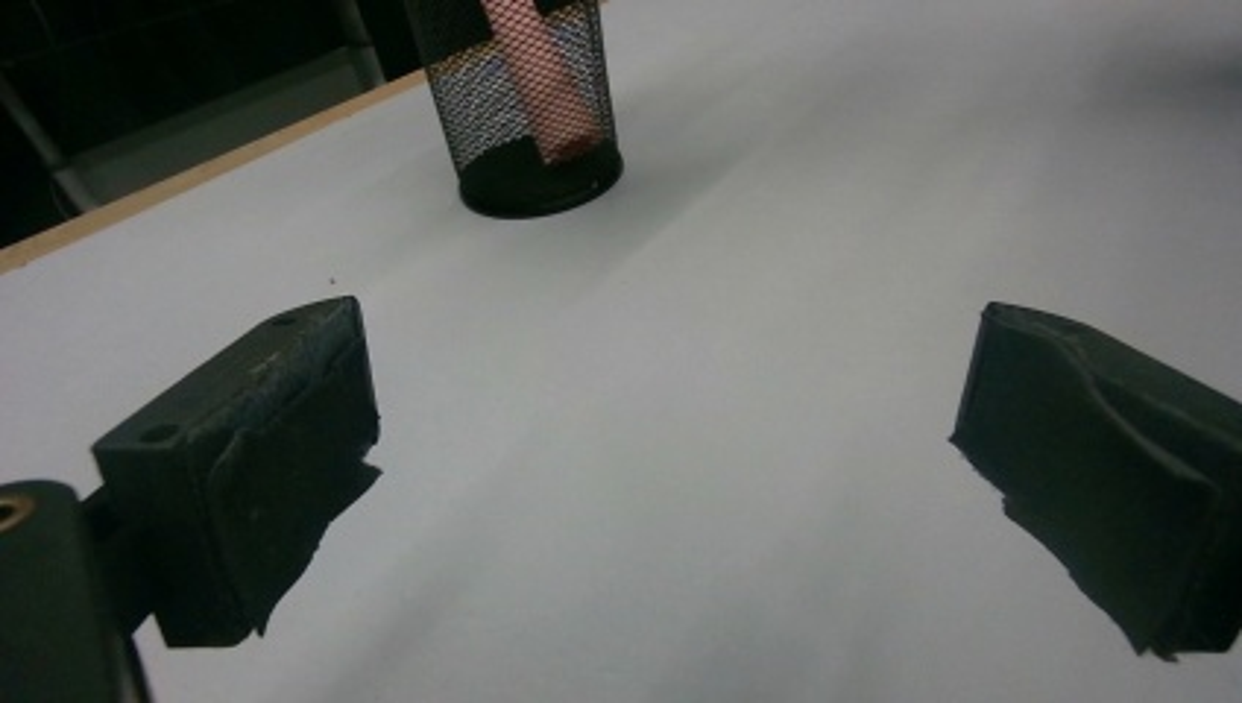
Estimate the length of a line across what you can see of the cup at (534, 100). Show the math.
Actual size ≈ 7.7 cm
Edges: (437, 114), (609, 90)
Size in pixels = √((609 - 437)² + (114 - 90)²) = 174 px
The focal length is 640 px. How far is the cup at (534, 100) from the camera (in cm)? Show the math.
Distance from the camera = focal length × actual size / size in pixels = 640 × 7.7 / 174 = 28.3 cm
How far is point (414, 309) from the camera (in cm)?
25.1
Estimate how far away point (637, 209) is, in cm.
28.8
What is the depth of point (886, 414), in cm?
18.0
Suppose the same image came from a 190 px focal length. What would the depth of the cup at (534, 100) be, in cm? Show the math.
Distance from the camera = focal length × actual size / size in pixels = 190 × 7.7 / 174 = 8.4 cm
